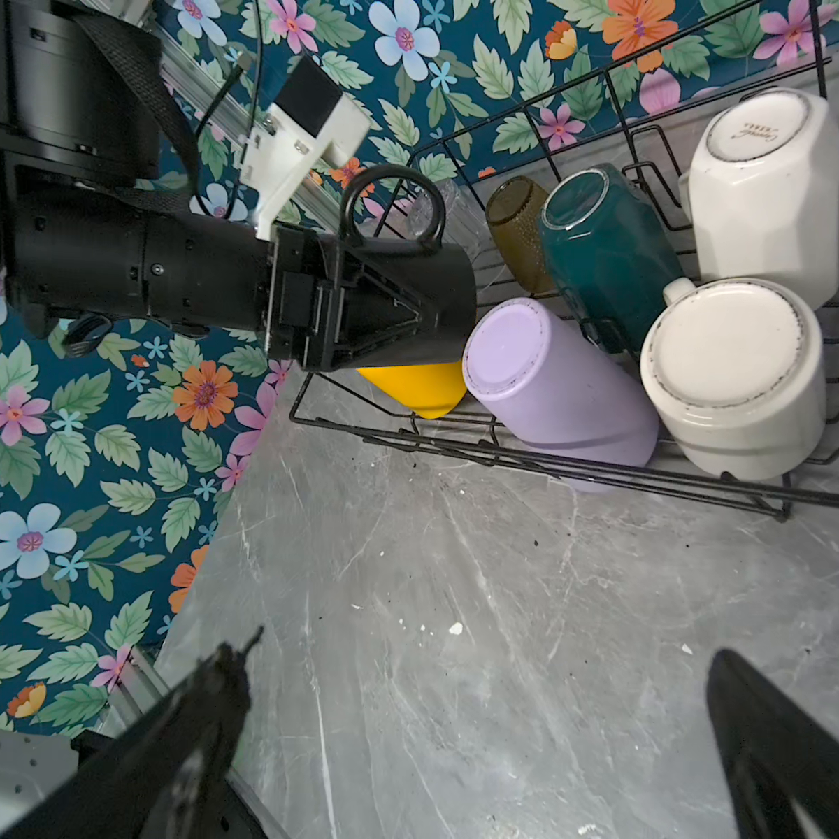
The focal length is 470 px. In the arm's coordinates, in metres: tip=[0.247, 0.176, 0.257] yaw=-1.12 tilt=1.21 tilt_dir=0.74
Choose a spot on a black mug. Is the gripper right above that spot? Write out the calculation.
Black mug: pixel (449, 280)
Going straight down, the gripper lands at: (740, 737)
Offset right in the image ≈ -0.061 m
Offset up in the image ≈ 0.224 m
Image right, in the arm's axes = (cos(yaw), sin(yaw)) = (cos(-1.12), sin(-1.12)) = (0.436, -0.900)
Image up, in the arm's axes = (-sin(yaw), cos(yaw)) = (0.900, 0.436)
Move = offset right · image right + offset up · image up = -0.061 · (0.436, -0.900) + 0.224 · (0.900, 0.436) = (0.175, 0.153) m
Target = tip + move = (0.247, 0.176) + (0.175, 0.153) = (0.422, 0.329) m
Distance to move = √(0.175² + 0.153²) = 0.232 m
Lined up (within 0.02 m)? 0.232 ≥ 0.02, so no
